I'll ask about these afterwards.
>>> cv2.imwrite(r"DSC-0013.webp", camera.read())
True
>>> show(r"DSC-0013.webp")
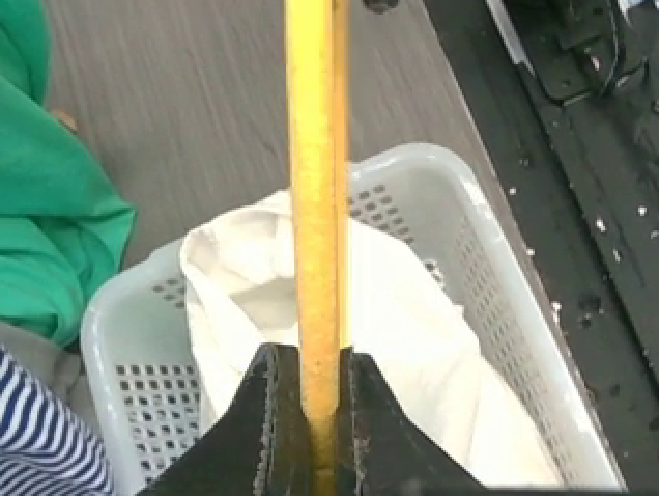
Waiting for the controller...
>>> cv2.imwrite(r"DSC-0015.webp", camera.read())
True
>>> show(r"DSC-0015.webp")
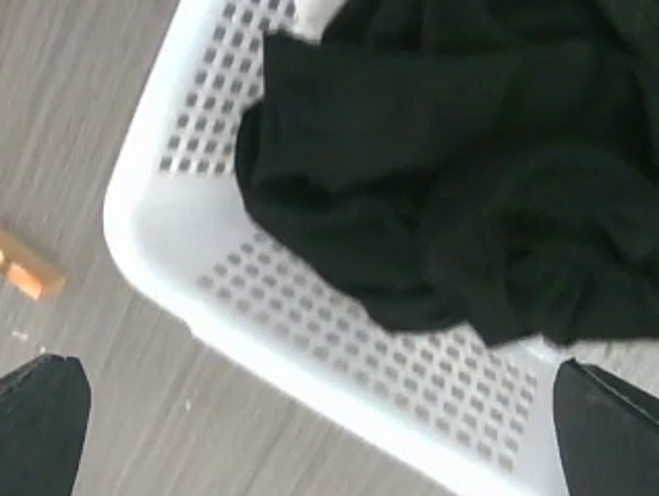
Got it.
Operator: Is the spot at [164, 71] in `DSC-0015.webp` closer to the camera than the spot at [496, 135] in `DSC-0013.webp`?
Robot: yes
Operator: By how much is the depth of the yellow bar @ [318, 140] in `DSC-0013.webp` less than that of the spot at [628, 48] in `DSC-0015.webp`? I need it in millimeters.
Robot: 157mm
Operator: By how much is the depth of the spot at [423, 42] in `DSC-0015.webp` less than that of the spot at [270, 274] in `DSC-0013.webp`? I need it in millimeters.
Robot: 219mm
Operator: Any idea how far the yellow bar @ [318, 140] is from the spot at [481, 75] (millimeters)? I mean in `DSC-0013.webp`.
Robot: 527mm
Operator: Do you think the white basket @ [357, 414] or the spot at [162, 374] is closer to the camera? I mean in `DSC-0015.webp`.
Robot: the white basket @ [357, 414]
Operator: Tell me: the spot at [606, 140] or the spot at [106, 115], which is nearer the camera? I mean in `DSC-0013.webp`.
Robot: the spot at [606, 140]
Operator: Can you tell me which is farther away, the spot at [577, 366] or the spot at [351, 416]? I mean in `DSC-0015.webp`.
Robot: the spot at [351, 416]
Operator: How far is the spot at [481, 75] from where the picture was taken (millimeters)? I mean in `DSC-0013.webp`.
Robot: 601mm
